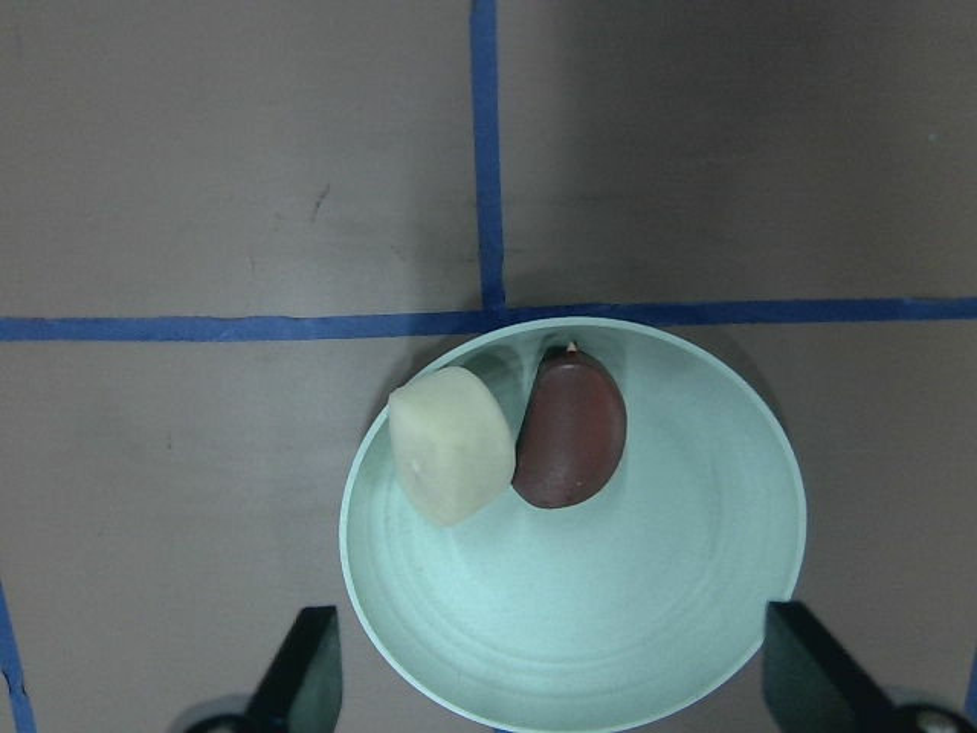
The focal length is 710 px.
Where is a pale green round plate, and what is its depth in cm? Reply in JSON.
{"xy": [599, 614], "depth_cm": 34.0}
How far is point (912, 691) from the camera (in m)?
0.358
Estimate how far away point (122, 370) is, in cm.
30.9
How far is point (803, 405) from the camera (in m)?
0.316
